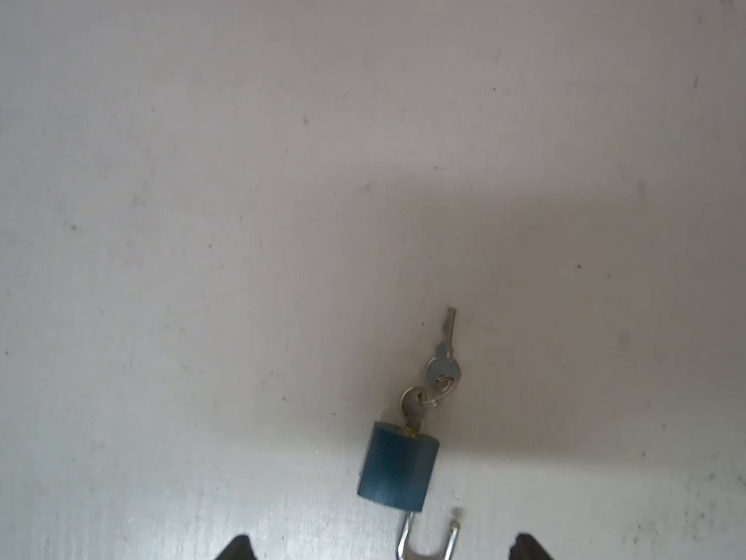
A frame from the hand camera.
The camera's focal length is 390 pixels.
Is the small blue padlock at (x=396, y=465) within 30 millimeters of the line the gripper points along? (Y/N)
Y.
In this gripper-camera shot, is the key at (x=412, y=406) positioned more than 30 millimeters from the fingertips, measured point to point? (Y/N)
Y.
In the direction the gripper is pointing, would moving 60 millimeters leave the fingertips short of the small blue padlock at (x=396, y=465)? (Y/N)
N.
